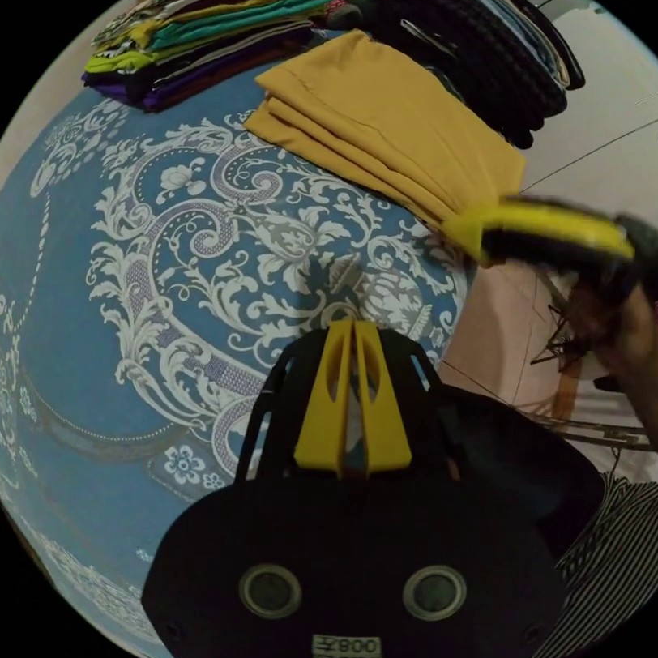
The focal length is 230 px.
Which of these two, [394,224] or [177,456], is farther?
[394,224]

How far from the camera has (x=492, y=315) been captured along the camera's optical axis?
1.481 metres

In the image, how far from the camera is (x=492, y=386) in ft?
4.832

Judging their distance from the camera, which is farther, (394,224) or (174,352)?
(394,224)

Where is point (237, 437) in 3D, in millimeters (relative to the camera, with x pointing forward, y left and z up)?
(271, 124, -142)

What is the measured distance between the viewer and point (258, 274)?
28.8 cm

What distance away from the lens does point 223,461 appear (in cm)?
26.6

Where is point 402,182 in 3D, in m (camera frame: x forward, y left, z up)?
(0.311, -0.114, 0.238)

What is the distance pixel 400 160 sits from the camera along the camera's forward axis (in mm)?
304

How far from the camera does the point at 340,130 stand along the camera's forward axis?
0.951 feet

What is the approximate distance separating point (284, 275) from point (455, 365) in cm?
146.6

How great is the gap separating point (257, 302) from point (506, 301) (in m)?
2.009

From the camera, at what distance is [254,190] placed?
0.977ft

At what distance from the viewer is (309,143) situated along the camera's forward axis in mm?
307

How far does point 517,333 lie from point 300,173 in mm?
2131

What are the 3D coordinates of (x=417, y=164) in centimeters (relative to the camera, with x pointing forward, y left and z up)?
(31.8, -14.9, 29.3)

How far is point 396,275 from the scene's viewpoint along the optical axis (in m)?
0.321

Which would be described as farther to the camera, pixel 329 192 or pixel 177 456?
pixel 329 192

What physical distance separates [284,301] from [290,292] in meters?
0.014

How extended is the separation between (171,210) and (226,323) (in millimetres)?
203
